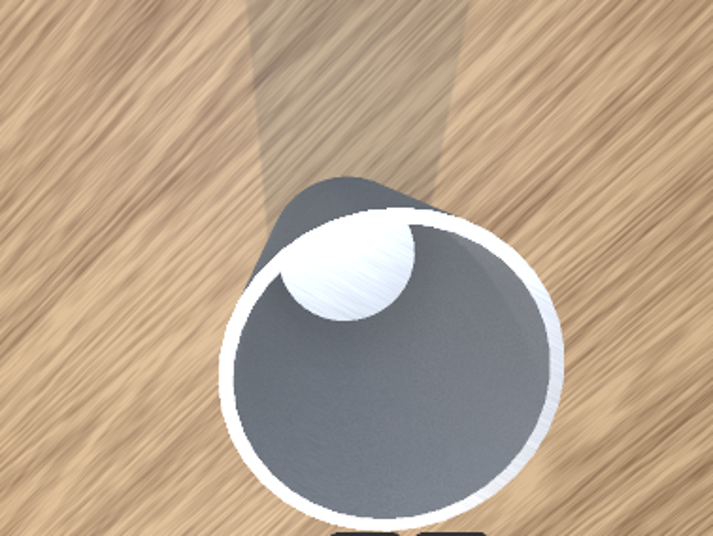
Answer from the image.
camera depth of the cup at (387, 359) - 9.9 in
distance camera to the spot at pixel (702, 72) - 10.9 in
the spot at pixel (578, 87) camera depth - 10.7 in
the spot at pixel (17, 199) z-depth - 10.4 in
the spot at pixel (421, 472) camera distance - 7.7 in
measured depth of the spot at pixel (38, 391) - 11.0 in
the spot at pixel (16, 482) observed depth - 11.3 in
